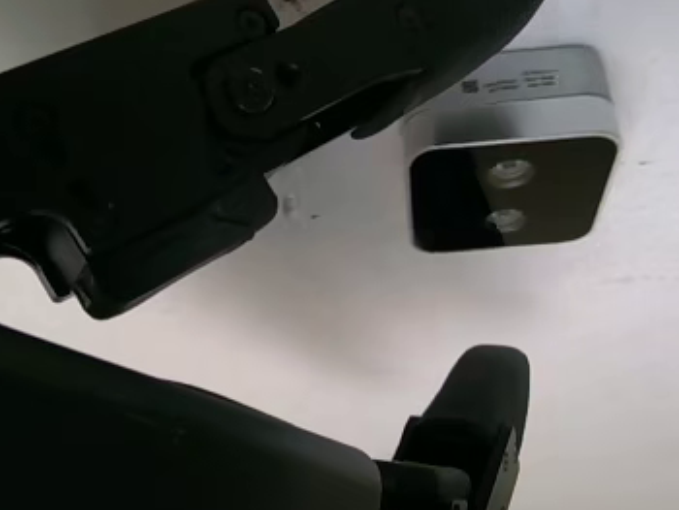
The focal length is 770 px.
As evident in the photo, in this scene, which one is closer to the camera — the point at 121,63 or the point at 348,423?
the point at 121,63

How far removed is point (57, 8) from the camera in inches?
5.73

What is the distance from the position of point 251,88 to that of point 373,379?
243mm

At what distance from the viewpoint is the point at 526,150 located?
14.8 centimetres

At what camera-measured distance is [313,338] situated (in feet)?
0.929

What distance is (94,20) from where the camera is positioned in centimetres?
14.8

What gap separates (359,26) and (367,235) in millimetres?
121

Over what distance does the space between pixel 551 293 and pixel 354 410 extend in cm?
13.3

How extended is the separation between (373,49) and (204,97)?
0.025 m

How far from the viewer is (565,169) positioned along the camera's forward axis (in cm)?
15.3

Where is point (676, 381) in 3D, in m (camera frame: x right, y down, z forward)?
(0.147, 0.055, 0.333)

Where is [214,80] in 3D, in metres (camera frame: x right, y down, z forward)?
(-0.015, -0.020, 0.089)

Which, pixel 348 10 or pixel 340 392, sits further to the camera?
pixel 340 392

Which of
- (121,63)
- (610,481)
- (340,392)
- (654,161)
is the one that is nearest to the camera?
(121,63)

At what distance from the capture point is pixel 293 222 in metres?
0.211

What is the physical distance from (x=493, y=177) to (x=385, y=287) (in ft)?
0.321

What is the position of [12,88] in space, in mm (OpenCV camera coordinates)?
(-34, -17, 78)

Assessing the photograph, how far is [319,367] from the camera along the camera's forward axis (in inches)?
12.20

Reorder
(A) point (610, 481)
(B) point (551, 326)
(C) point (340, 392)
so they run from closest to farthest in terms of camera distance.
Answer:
(B) point (551, 326) → (C) point (340, 392) → (A) point (610, 481)

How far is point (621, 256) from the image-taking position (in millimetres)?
232

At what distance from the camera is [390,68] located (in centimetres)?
10.2

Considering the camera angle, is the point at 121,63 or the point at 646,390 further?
the point at 646,390

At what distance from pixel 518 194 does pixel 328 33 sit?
0.246 ft
